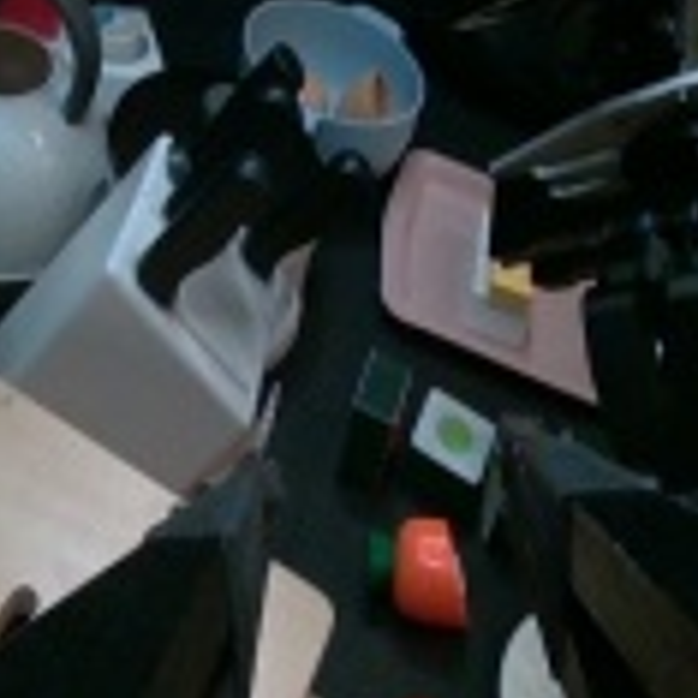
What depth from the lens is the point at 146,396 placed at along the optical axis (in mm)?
290

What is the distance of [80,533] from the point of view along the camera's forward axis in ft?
0.80

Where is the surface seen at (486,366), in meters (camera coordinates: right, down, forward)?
(0.071, 0.007, 0.486)

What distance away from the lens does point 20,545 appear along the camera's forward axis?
238mm

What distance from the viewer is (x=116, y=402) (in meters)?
0.29

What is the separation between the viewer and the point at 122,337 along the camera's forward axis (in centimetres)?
28.2

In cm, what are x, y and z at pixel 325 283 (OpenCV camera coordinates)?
(-1.2, -2.6, 48.9)

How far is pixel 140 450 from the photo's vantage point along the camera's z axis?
0.980ft

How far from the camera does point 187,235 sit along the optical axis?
0.896 feet

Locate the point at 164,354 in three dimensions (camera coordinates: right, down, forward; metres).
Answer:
(-0.056, 0.001, 0.284)

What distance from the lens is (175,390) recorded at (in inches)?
11.37

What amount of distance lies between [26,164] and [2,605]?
0.22 m

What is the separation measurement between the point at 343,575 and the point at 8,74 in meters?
0.23

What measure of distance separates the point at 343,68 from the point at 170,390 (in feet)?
1.05

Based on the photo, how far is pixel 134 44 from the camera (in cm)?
53.8
